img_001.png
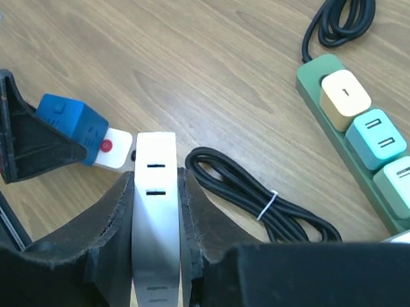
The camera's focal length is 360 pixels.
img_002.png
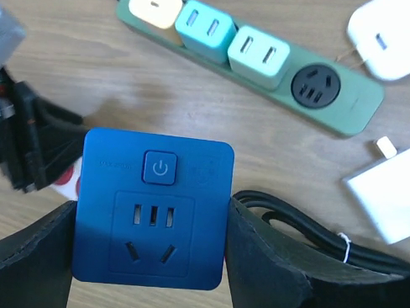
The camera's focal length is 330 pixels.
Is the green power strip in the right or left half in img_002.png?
Right
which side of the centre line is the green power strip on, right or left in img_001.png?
Right
